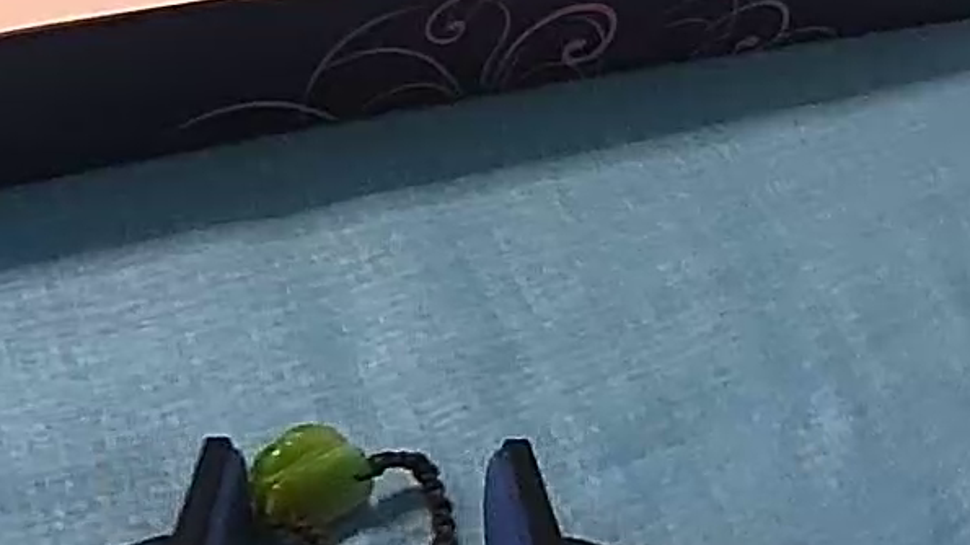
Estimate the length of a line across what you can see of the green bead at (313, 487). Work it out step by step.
Physical size ≈ 1.3 cm
Opposite edges: (285, 432), (331, 523)
Apparent size = sqrt((331 - 285)^2 + (523 - 432)^2) = 102 px
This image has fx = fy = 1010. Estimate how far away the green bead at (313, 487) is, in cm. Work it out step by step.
Depth = focal length * physical size / apparent size = 1010 * 1.3 / 102 = 12.9 cm
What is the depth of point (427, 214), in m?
0.17
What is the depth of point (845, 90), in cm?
20.4
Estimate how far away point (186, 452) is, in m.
0.13
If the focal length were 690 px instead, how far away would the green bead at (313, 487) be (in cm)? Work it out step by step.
Depth = focal length * physical size / apparent size = 690 * 1.3 / 102 = 8.8 cm
